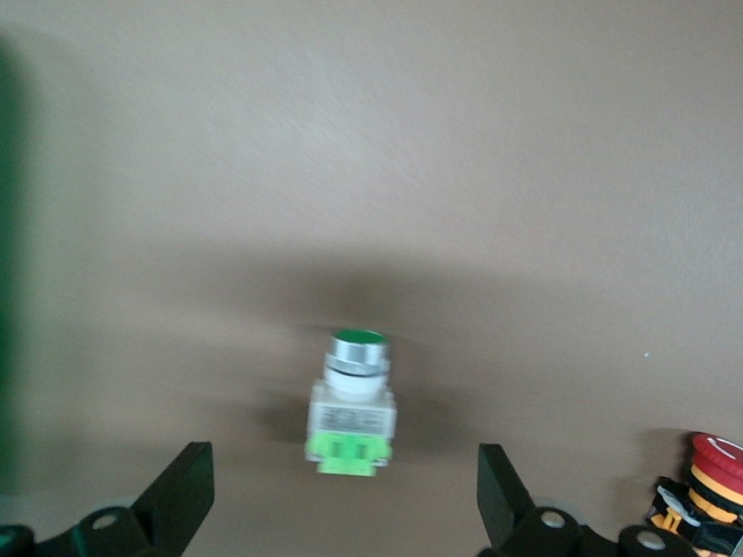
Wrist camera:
Give me the width of the loose green button at [352, 399], please.
Answer: about 0.040 m
Can you estimate how long the loose green button at [352, 399] is?
Answer: about 0.069 m
Please tell me the depth of the loose green button at [352, 399] as seen from the camera.
Answer: about 0.212 m
